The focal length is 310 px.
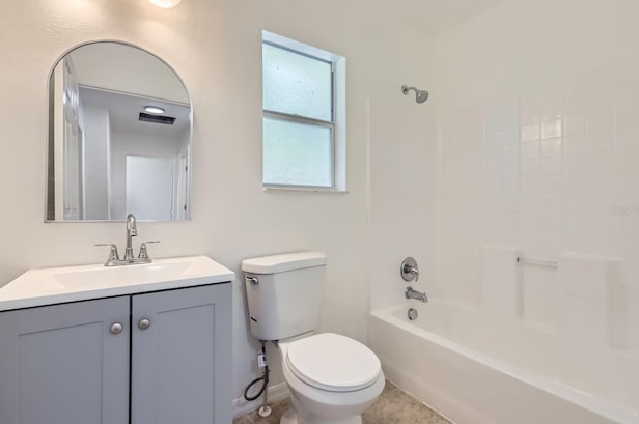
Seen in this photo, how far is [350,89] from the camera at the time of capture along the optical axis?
1966mm

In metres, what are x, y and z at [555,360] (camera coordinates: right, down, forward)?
(1.30, 0.82, 1.68)

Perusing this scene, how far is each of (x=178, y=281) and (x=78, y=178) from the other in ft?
2.32

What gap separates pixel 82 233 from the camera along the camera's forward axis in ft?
4.14

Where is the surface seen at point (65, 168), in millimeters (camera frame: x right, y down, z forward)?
(-1035, -178, 1251)

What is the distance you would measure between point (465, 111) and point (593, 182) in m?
0.92

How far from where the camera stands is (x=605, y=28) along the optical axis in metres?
1.56

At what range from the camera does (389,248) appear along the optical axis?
212 cm

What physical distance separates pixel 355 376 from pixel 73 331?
36.3 inches

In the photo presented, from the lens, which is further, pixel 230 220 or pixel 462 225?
pixel 462 225

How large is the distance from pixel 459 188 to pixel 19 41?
248cm

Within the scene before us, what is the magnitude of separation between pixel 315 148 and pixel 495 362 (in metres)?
1.51

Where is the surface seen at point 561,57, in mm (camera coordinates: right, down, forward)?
(1378, -880, 1721)

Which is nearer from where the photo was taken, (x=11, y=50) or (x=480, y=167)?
(x=11, y=50)

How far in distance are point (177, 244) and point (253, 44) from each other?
3.61ft

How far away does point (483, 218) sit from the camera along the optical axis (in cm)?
210

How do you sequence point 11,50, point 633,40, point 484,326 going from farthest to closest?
point 484,326, point 633,40, point 11,50

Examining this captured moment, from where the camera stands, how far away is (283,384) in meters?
1.74

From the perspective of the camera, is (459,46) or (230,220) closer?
(230,220)

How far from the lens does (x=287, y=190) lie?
1.73 metres

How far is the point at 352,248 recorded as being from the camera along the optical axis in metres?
1.99

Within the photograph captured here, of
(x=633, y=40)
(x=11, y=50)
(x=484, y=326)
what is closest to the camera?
(x=11, y=50)

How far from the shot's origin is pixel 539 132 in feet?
5.94
